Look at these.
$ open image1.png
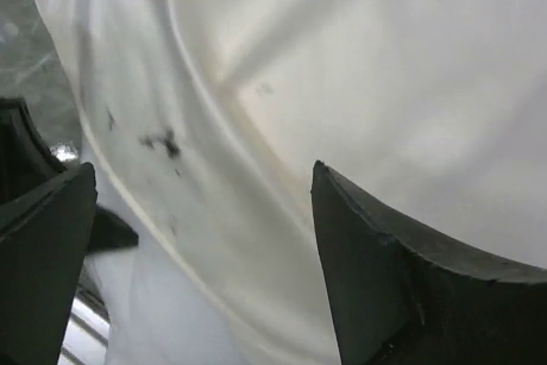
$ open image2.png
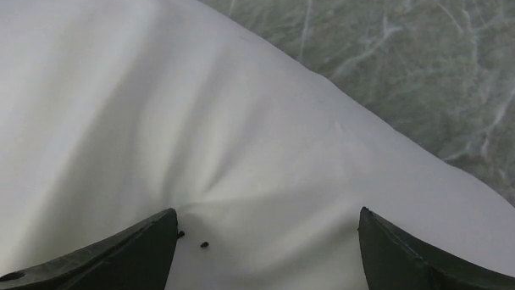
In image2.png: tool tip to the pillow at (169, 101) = 8.8 cm
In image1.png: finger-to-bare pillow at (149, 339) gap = 19.0 cm
